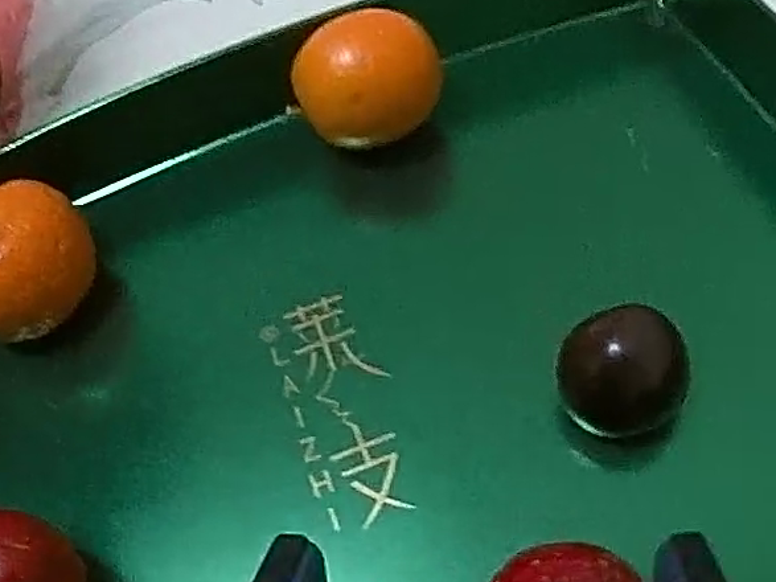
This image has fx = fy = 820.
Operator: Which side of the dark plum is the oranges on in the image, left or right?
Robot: left
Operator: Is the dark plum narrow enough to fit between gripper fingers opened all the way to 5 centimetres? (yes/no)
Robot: yes
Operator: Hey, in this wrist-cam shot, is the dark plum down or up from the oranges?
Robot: down
